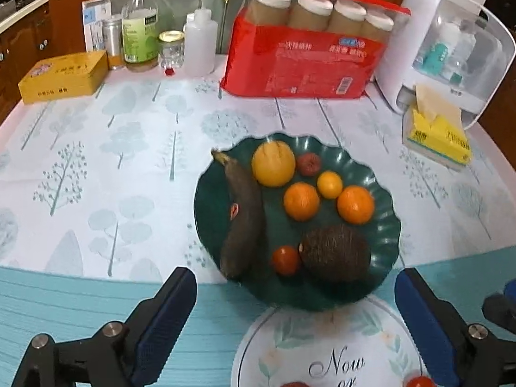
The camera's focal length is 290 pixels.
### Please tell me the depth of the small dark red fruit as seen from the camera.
Maybe 14.3 inches.

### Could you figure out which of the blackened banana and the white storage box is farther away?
Probably the white storage box.

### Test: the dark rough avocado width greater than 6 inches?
No

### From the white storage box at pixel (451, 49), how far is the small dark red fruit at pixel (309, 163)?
It's about 18.2 inches.

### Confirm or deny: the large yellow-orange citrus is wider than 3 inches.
No

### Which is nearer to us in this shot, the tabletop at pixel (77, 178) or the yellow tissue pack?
The tabletop sits closer.

